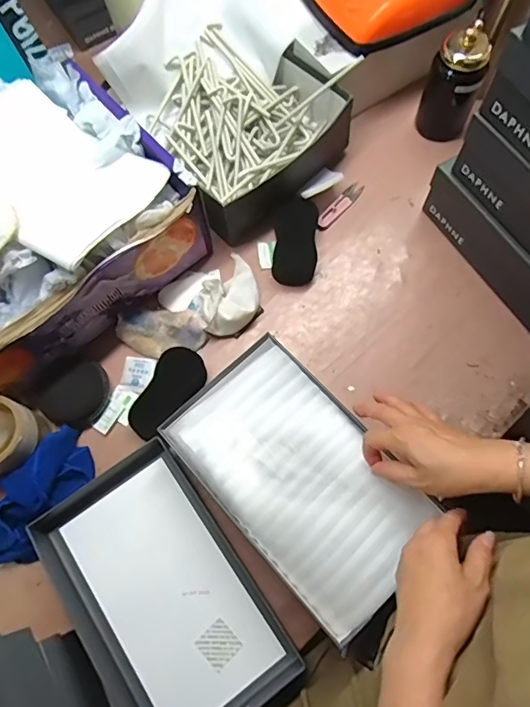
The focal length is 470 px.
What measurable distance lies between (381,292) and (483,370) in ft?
0.571

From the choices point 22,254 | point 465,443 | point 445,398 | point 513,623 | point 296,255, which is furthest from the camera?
point 296,255

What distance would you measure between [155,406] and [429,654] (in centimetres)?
40.5

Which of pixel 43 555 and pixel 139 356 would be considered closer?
pixel 43 555

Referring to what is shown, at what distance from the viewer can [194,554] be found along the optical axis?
22.64 inches

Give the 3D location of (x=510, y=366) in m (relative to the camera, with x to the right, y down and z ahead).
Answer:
(0.328, 0.018, 0.634)

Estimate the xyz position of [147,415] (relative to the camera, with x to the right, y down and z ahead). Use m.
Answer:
(-0.152, 0.080, 0.613)

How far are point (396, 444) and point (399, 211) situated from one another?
0.421 metres

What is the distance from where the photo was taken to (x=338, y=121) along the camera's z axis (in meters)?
0.697

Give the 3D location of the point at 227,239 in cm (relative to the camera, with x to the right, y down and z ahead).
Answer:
(-5.6, -17.2, 71.0)

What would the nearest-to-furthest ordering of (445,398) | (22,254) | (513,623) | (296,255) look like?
(513,623), (22,254), (445,398), (296,255)

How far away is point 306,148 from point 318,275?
20.5 centimetres

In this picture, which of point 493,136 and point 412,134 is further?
point 412,134

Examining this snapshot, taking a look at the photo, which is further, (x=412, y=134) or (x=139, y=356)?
(x=412, y=134)

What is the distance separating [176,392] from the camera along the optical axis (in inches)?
24.75

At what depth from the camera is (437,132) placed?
75.5 cm

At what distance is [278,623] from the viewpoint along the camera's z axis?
54.8cm

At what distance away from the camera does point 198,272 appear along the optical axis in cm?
71.6

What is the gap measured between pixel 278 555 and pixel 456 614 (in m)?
0.192

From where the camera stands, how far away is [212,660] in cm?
53.6

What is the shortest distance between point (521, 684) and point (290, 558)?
0.930 feet

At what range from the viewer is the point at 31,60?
0.617 metres

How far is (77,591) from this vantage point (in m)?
0.555
